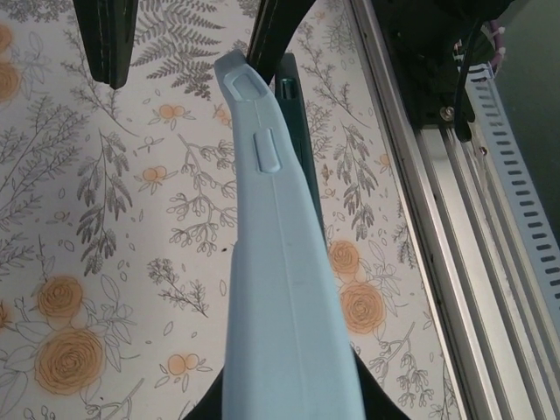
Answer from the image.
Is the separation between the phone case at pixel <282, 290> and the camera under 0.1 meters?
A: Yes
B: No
A
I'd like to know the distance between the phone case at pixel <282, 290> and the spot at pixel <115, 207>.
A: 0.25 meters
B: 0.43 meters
A
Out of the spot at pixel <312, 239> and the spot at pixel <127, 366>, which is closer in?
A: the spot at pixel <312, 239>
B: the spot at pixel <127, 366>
A
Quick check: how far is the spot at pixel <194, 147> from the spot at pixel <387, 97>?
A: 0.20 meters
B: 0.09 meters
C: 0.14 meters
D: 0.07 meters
A
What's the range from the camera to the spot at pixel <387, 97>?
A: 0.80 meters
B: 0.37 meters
B
